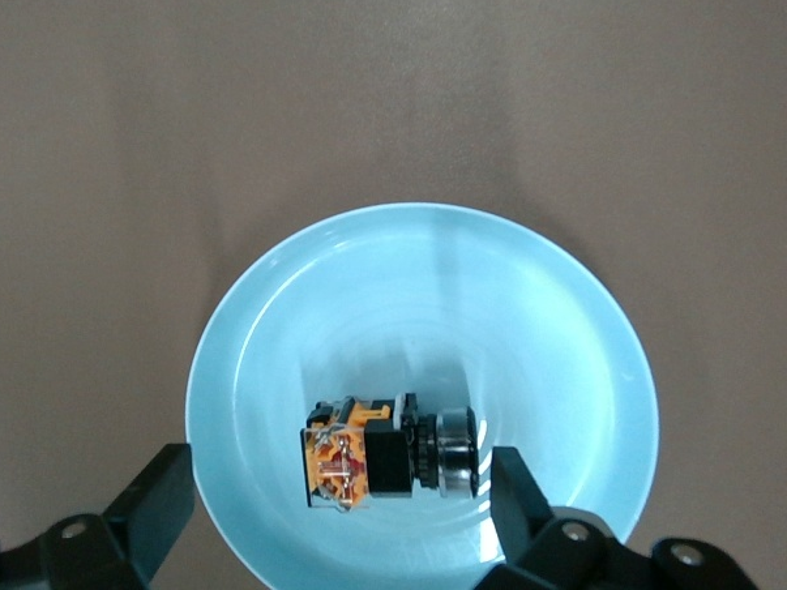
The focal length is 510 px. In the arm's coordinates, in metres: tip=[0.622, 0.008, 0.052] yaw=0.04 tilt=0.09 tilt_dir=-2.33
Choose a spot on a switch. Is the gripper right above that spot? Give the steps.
Switch: at (389, 449)
Where the gripper would land: (351, 434)
Gap right in the picture ≈ 0.015 m
Gap up in the picture ≈ -0.004 m
Picture right, in the arm's axes = (cos(yaw), sin(yaw)) = (cos(0.04), sin(0.04)) = (0.999, 0.040)
Picture up, in the arm's axes = (-sin(yaw), cos(yaw)) = (-0.040, 0.999)
Move = gap right × picture right + gap up × picture up = 0.015 × (0.999, 0.040) + (-0.004) × (-0.040, 0.999) = (0.015, -0.003) m
Target = tip + move = (0.622, 0.008) + (0.015, -0.003) = (0.637, 0.005) m
Length of the move = √(0.015² + (-0.003)²) = 0.015 m
Lined up (within 0.02 m)? 0.015 < 0.02, so yes
